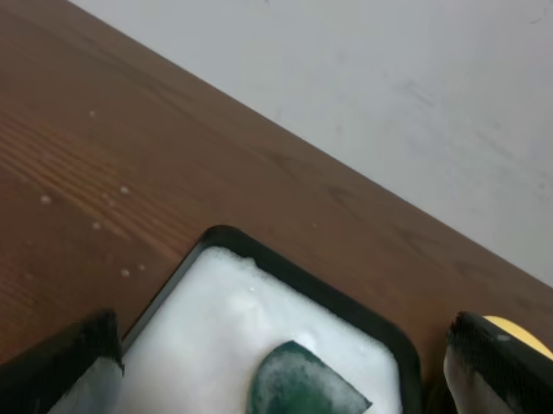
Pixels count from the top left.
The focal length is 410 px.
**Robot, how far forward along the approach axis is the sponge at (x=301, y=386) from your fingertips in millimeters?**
99 millimeters.

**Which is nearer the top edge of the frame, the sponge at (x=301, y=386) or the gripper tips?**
The gripper tips.

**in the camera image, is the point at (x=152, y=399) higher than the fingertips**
No.

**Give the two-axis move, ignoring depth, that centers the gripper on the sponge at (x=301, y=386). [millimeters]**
10 millimeters to the right; 145 millimeters down.

